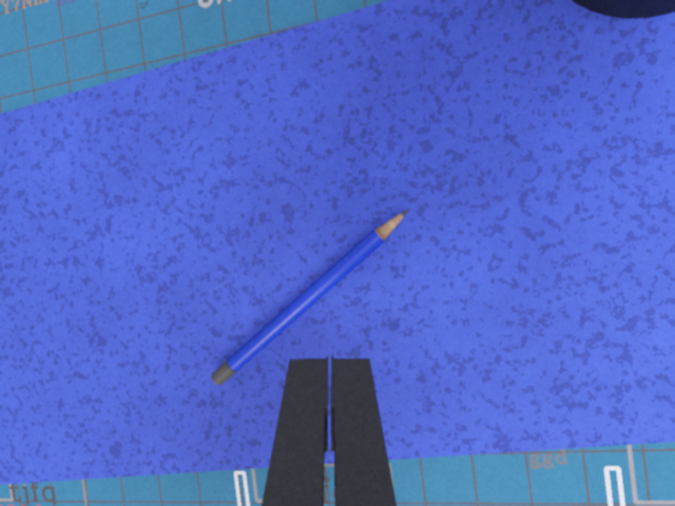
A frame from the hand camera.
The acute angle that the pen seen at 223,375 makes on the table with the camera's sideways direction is 42°.
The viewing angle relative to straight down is 9°.
